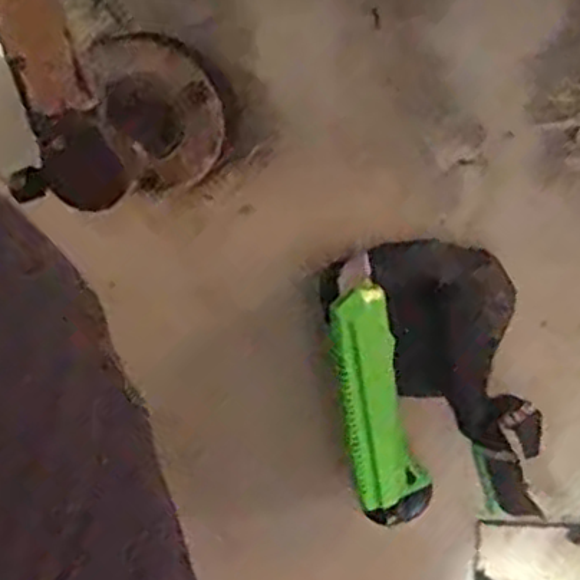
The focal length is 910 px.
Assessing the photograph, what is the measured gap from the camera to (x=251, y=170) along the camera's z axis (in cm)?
49.5

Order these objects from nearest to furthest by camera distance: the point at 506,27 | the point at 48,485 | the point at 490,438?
the point at 48,485, the point at 506,27, the point at 490,438

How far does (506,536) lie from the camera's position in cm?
53.2

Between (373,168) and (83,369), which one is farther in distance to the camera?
(373,168)

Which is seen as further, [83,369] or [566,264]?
[566,264]

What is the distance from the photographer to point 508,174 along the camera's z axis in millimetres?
449

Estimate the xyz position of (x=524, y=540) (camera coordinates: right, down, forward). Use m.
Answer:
(0.142, 0.151, 0.531)

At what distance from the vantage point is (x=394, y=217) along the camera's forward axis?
0.482m

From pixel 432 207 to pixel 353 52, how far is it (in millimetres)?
89

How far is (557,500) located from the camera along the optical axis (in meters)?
0.515

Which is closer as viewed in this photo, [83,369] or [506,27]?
[83,369]

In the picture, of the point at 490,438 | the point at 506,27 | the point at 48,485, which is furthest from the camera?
the point at 490,438

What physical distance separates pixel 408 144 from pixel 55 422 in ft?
0.922

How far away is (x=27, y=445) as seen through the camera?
220 millimetres

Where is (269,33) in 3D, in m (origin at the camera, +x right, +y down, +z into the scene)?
(-0.009, -0.126, 0.455)

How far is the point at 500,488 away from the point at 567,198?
15.2 centimetres

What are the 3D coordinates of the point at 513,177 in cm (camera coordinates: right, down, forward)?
(11.3, -5.7, 45.0)

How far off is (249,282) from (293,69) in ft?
0.413

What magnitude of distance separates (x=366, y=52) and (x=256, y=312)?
167mm

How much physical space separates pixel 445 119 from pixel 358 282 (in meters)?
0.091

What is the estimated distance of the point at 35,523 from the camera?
0.712 feet

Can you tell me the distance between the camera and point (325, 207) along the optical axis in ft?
1.620

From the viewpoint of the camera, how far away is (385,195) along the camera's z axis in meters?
0.478
